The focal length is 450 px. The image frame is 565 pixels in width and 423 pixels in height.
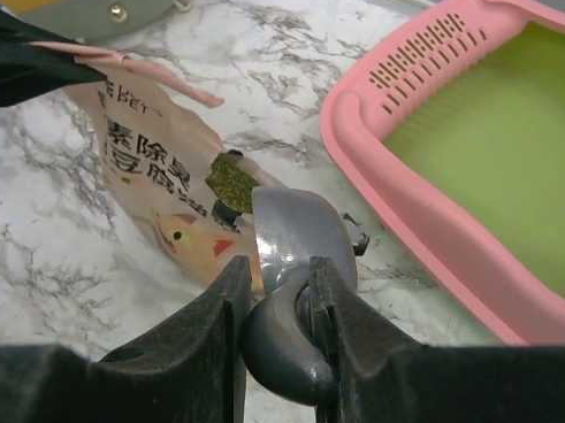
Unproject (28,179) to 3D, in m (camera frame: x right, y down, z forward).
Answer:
(-0.317, -0.039, 0.575)

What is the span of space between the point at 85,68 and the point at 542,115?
0.474 metres

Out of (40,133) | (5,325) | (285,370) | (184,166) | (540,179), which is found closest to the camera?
(285,370)

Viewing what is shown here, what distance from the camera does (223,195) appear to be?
0.312 metres

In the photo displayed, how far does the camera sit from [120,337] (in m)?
0.495

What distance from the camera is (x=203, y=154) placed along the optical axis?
0.981ft

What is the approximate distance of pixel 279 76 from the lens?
0.573 metres

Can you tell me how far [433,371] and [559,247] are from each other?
502 mm

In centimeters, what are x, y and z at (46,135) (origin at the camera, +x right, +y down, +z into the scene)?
(-30.4, -9.9, 59.3)

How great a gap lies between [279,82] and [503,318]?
37.5 cm

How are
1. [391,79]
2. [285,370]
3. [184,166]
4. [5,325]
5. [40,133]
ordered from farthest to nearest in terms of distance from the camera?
1. [40,133]
2. [5,325]
3. [391,79]
4. [184,166]
5. [285,370]

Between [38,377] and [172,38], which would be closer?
[38,377]

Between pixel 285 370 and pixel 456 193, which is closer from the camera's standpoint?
pixel 285 370

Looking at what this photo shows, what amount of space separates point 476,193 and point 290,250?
36.9cm

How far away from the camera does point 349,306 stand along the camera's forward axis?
100 mm

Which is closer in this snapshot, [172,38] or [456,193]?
[456,193]

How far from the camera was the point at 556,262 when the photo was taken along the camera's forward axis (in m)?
0.451

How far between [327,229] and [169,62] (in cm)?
48.8

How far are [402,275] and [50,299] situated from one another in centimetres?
39.2

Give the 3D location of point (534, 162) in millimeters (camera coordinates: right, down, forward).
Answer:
(279, -54, 487)

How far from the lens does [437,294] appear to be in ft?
1.513

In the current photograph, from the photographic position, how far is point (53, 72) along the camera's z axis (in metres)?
0.269

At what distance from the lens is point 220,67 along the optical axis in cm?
59.0
